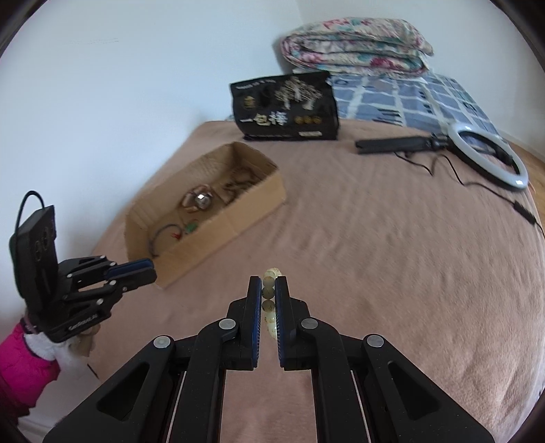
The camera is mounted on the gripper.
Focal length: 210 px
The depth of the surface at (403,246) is 23 centimetres.
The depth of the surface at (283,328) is 8 centimetres.
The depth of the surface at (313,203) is 32 centimetres.
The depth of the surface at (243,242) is 30 centimetres.
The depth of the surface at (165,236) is 35 centimetres.
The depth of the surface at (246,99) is 42 centimetres.
